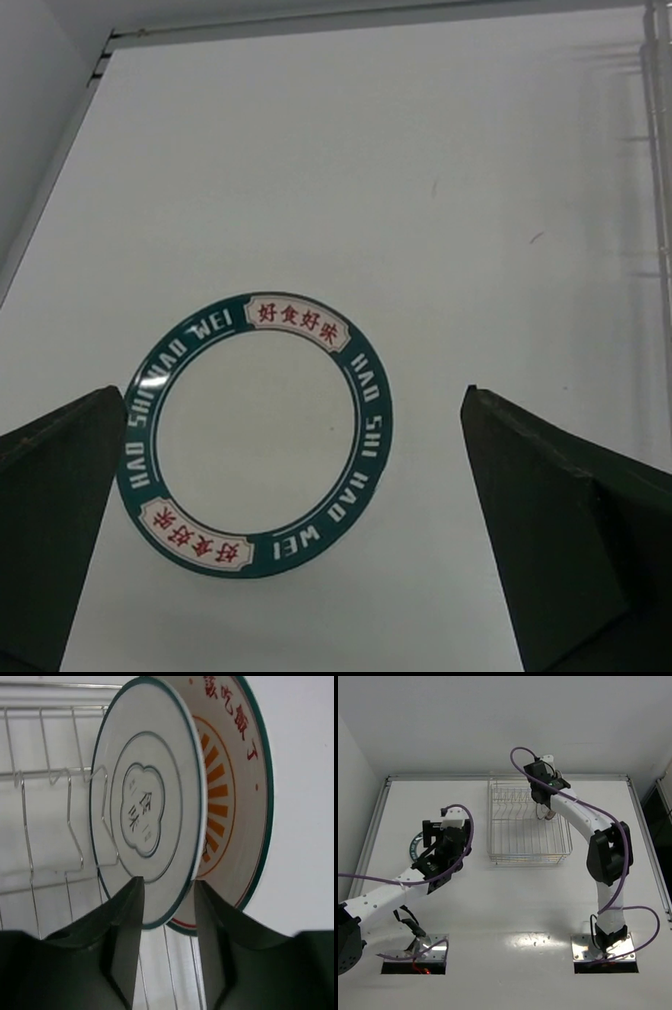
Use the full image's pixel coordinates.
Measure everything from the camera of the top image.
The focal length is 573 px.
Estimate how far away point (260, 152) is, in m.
0.470
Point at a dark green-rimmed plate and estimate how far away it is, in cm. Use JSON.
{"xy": [255, 435], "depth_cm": 35.6}
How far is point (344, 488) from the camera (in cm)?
32.8
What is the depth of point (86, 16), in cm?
62.8
